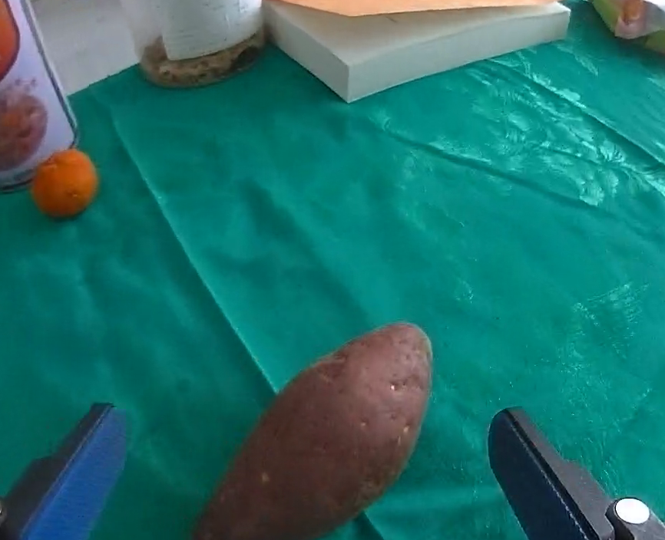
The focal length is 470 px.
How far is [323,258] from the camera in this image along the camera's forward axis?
179 millimetres

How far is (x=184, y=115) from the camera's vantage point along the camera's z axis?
0.23 meters

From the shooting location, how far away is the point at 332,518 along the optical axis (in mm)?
107

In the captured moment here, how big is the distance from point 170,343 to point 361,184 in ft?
0.34

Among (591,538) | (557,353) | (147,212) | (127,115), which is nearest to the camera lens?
(591,538)

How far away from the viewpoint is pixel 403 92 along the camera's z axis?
244 mm

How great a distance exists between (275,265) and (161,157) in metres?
0.09

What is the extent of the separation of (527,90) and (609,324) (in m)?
0.15

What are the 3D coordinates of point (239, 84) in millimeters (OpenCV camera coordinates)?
(-52, -105, 250)

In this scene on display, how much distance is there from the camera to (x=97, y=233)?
0.19 metres

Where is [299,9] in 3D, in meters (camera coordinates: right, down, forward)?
(-0.018, -0.155, 0.251)

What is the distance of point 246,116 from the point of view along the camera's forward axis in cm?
23.2

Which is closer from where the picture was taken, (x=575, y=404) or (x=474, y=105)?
(x=575, y=404)

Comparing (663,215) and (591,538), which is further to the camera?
(663,215)

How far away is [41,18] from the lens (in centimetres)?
156.7

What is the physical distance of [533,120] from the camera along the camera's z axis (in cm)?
23.3

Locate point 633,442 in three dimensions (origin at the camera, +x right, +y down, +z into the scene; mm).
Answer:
(107, 60, 135)

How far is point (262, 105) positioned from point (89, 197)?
101mm

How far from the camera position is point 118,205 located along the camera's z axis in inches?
7.73

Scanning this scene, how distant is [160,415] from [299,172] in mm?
118

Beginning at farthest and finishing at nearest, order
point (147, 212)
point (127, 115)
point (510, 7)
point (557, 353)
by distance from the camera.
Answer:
point (510, 7) → point (127, 115) → point (147, 212) → point (557, 353)

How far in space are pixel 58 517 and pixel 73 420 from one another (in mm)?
81

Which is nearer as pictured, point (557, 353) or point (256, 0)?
point (557, 353)
